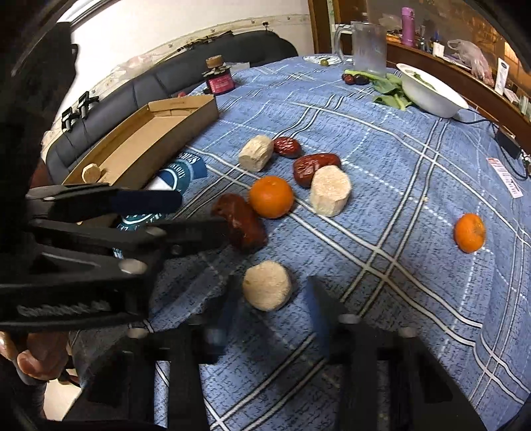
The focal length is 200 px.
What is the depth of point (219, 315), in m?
0.081
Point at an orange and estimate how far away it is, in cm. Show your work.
Position in the image: (271, 198)
Opposite edges: (256, 181), (287, 212)
Size in the image = √((287 − 256)² + (212 − 181)²) = 44 px
Physical size ≈ 3.3 cm
Distance = focal length × physical size ÷ size in the image = 200 × 3.3 ÷ 44 = 15.0 cm
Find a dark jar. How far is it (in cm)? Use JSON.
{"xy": [218, 78], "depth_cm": 32.6}
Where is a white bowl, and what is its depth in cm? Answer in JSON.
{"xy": [423, 96], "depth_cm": 20.7}
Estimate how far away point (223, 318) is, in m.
0.080
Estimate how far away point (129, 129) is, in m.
0.307
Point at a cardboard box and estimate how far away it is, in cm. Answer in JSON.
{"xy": [146, 140], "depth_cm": 28.1}
